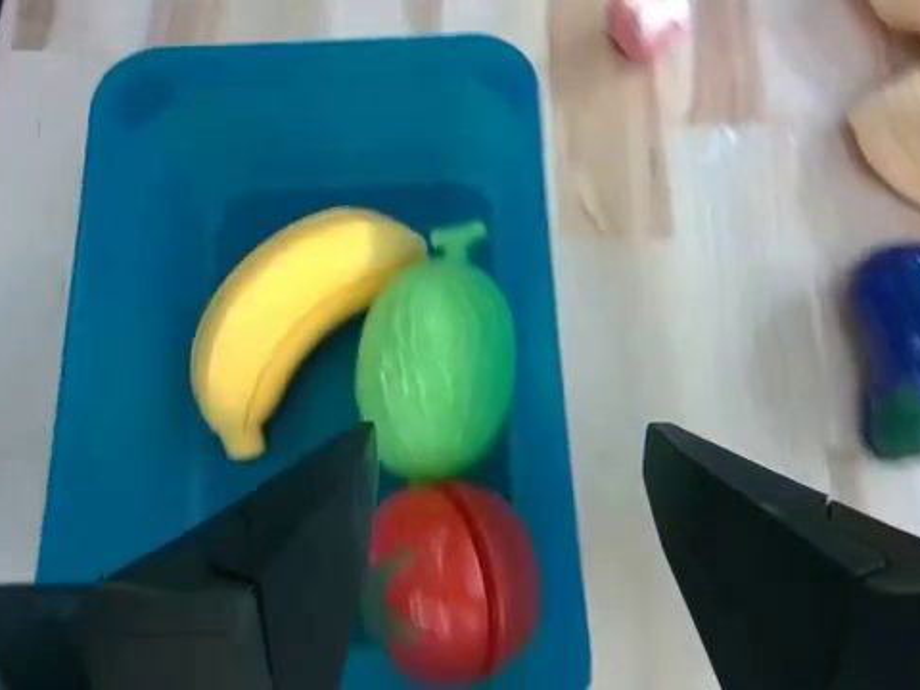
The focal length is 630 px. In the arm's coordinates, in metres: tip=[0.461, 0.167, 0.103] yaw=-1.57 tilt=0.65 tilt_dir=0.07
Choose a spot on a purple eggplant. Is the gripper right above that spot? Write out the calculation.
Purple eggplant: at (913, 345)
Going straight down, the gripper lands at: (517, 477)
Error right in the picture ≈ 0.129 m
Error up in the picture ≈ 0.043 m
Picture right, in the arm's axes = (cos(yaw), sin(yaw)) = (cos(-1.57), sin(-1.57)) = (0.001, -1.000)
Picture up, in the arm's axes = (-sin(yaw), cos(yaw)) = (1.000, 0.001)
Move = error right × picture right + error up × picture up = 0.129 × (0.001, -1.000) + 0.043 × (1.000, 0.001) = (0.043, -0.129) m
New position = tip + move = (0.461, 0.167) + (0.043, -0.129) = (0.504, 0.038) m
Length of the move = √(0.043² + (-0.129)²) = 0.136 m
Lined up (within 0.02 m)? 0.136 ≥ 0.02, so no
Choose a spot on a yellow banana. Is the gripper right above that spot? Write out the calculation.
Yellow banana: at (290, 315)
Going straight down, the gripper lands at: (517, 477)
Error right in the picture ≈ -0.069 m
Error up in the picture ≈ 0.049 m
Picture right, in the arm's axes = (cos(yaw), sin(yaw)) = (cos(-1.57), sin(-1.57)) = (0.001, -1.000)
Picture up, in the arm's axes = (-sin(yaw), cos(yaw)) = (1.000, 0.001)
Move = error right × picture right + error up × picture up = -0.069 × (0.001, -1.000) + 0.049 × (1.000, 0.001) = (0.049, 0.069) m
New position = tip + move = (0.461, 0.167) + (0.049, 0.069) = (0.510, 0.236) m
Length of the move = √(0.049² + 0.069²) = 0.085 m
Lined up (within 0.02 m)? 0.085 ≥ 0.02, so no
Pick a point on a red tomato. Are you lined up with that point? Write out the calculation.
Red tomato: at (457, 572)
Going straight down, the gripper lands at: (517, 477)
Error right in the picture ≈ -0.015 m
Error up in the picture ≈ -0.024 m
Picture right, in the arm's axes = (cos(yaw), sin(yaw)) = (cos(-1.57), sin(-1.57)) = (0.001, -1.000)
Picture up, in the arm's axes = (-sin(yaw), cos(yaw)) = (1.000, 0.001)
Move = error right × picture right + error up × picture up = -0.015 × (0.001, -1.000) + (-0.024) × (1.000, 0.001) = (-0.024, 0.015) m
New position = tip + move = (0.461, 0.167) + (-0.024, 0.015) = (0.437, 0.182) m
Length of the move = √((-0.024)² + 0.015²) = 0.028 m
Lined up (within 0.02 m)? 0.028 ≥ 0.02, so no
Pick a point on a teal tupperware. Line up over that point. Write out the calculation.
Teal tupperware: at (146, 229)
Going straight down, the gripper lands at: (517, 477)
Error right in the picture ≈ -0.113 m
Error up in the picture ≈ 0.074 m
Picture right, in the arm's axes = (cos(yaw), sin(yaw)) = (cos(-1.57), sin(-1.57)) = (0.001, -1.000)
Picture up, in the arm's axes = (-sin(yaw), cos(yaw)) = (1.000, 0.001)
Move = error right × picture right + error up × picture up = -0.113 × (0.001, -1.000) + 0.074 × (1.000, 0.001) = (0.074, 0.113) m
New position = tip + move = (0.461, 0.167) + (0.074, 0.113) = (0.535, 0.280) m
Length of the move = √(0.074² + 0.113²) = 0.135 m
Lined up to begin with (within 0.02 m)? 0.135 ≥ 0.02, so no
